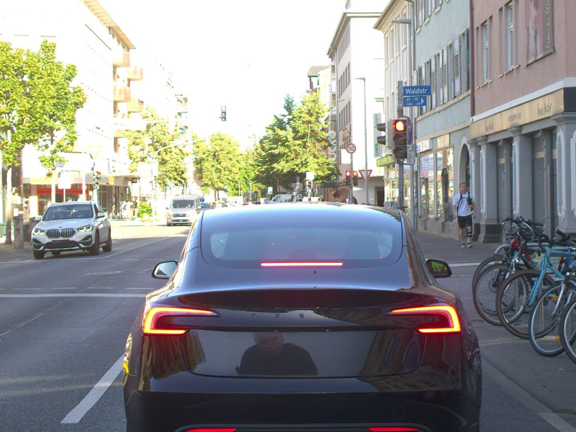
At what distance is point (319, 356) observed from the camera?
5751mm

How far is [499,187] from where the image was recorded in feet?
122

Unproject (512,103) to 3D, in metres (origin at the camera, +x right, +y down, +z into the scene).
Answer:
(6.36, -3.16, 34.93)

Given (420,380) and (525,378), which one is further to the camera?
(525,378)

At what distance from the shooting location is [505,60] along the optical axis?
1416 inches

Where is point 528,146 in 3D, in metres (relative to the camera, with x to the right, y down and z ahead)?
(6.32, -1.81, 32.37)

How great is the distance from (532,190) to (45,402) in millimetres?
24596

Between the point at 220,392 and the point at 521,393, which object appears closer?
the point at 220,392

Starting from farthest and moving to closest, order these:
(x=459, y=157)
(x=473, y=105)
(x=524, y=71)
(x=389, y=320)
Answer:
(x=459, y=157) > (x=473, y=105) > (x=524, y=71) > (x=389, y=320)

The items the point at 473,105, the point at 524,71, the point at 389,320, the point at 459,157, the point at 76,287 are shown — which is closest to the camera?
the point at 389,320

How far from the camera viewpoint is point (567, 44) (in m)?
28.1

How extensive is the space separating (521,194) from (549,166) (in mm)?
2901

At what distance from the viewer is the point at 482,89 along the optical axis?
3990cm

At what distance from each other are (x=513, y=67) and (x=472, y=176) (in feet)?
27.7

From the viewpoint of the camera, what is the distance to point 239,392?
18.5 feet

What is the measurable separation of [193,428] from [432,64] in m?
47.7

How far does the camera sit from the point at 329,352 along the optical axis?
5734 millimetres

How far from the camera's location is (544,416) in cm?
847

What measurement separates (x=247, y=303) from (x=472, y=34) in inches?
1471

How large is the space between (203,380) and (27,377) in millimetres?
4989

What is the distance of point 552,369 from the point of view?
10589mm

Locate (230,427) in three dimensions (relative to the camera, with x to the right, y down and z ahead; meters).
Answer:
(-0.26, 0.97, 5.67)

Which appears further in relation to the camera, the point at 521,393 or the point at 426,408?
the point at 521,393
